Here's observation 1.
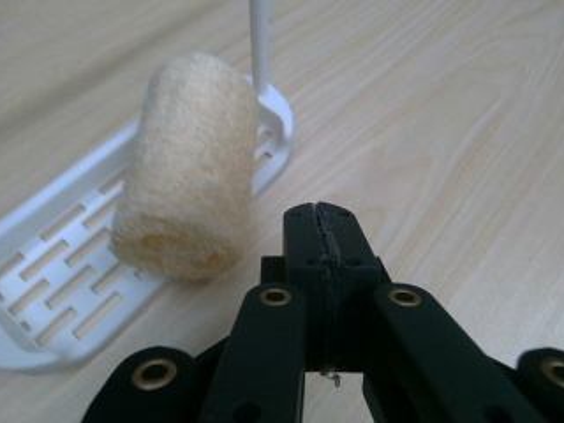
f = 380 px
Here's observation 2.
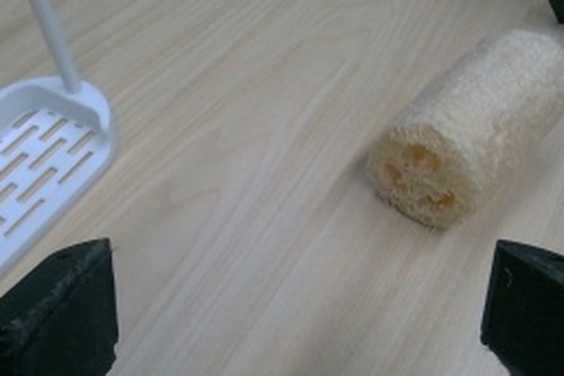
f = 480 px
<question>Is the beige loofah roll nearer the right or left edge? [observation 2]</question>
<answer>right</answer>
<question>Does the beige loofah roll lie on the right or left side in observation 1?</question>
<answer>left</answer>
